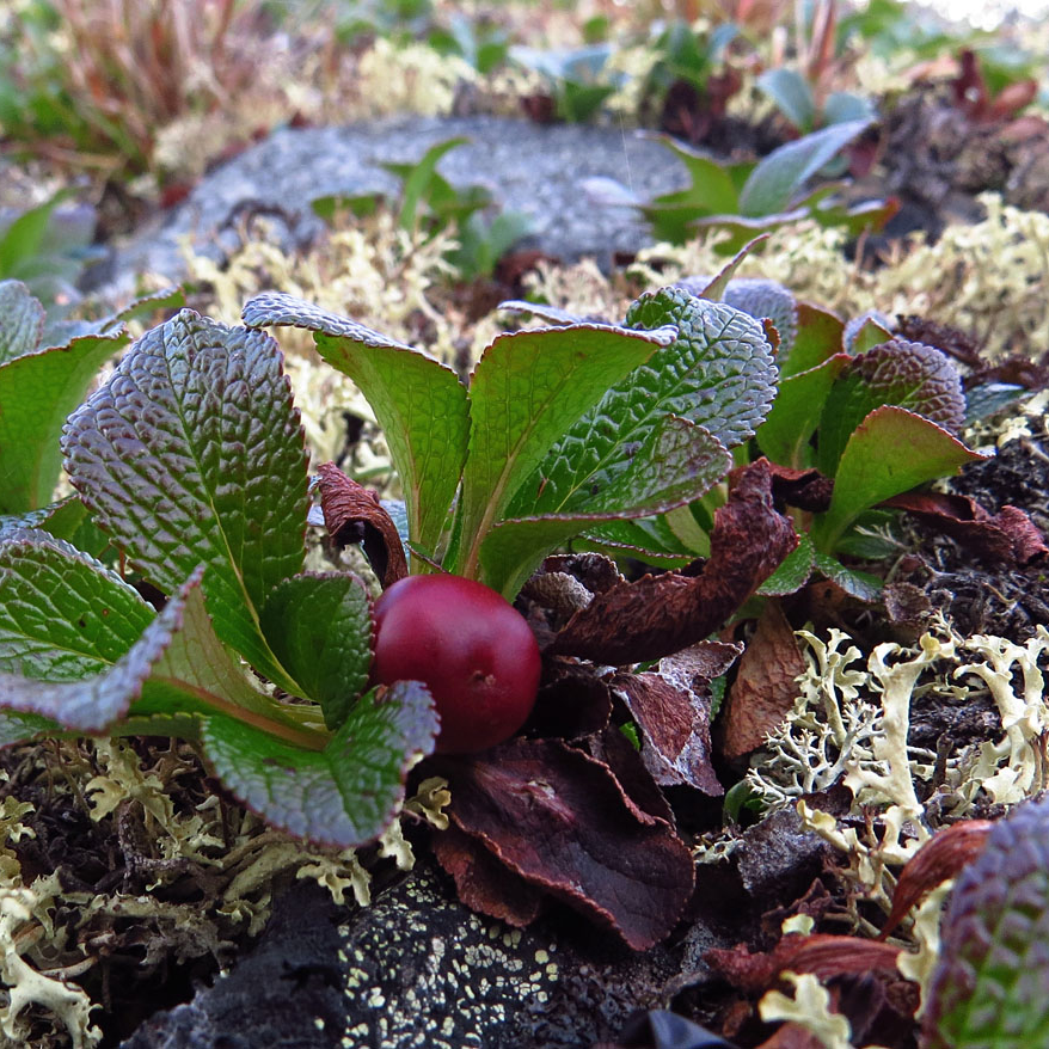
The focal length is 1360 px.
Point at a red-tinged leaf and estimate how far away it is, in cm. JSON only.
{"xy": [574, 838], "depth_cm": 8.0}
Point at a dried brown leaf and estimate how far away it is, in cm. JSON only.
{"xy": [761, 684], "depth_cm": 9.3}
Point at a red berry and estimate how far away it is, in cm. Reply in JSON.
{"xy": [459, 656], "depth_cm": 7.7}
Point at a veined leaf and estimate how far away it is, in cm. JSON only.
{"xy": [201, 471], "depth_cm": 8.2}
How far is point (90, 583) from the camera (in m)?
0.08
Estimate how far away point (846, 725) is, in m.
0.09
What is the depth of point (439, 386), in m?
0.08
